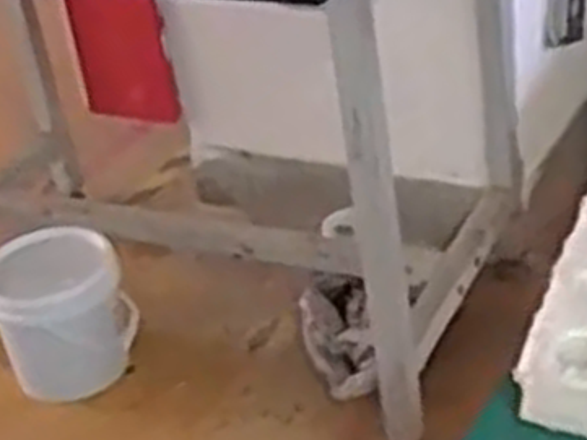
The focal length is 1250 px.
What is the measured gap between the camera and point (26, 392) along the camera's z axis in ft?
6.45

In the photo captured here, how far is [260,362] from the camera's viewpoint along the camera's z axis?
6.514ft

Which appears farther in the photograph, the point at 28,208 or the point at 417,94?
the point at 28,208

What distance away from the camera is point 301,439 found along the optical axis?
5.864 ft

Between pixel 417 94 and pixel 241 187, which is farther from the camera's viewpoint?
pixel 241 187

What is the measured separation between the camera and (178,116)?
2.33m

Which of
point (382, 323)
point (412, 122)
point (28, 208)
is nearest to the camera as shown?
point (382, 323)

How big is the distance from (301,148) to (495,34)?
0.56 metres

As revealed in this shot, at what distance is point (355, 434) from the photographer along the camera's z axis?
1.75 m

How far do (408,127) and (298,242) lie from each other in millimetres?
250

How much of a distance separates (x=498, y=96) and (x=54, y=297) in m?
0.74

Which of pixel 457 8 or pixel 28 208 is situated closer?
pixel 457 8

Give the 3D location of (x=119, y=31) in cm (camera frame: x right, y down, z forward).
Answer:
(-29.7, -32.2, 212.4)

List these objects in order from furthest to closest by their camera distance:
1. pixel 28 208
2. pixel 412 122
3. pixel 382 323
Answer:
pixel 28 208 > pixel 412 122 > pixel 382 323

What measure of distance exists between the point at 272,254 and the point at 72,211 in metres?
0.52

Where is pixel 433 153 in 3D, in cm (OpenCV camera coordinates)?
(21.9, -10.5, 196.5)

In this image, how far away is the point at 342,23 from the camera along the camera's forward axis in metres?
1.35

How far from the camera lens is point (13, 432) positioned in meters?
1.89

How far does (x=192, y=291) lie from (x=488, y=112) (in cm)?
57.5

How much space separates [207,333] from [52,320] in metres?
0.27

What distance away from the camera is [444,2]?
6.030 feet

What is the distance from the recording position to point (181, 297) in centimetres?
209.9

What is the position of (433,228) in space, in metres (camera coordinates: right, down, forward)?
(0.225, 0.013, 2.024)
